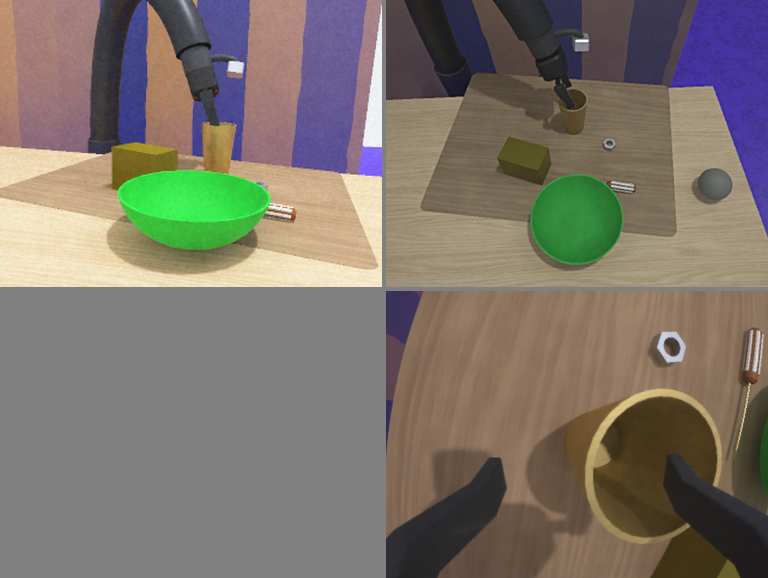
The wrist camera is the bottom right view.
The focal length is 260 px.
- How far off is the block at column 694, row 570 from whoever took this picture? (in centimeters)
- 18.5 centimeters.
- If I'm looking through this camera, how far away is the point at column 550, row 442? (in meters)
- 0.198 meters.
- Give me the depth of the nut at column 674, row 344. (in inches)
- 8.1 inches.
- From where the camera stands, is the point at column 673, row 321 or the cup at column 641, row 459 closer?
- The cup at column 641, row 459.
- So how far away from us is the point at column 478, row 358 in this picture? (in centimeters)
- 18.0 centimeters.
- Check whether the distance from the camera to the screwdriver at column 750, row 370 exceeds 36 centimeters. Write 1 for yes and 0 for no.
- 0
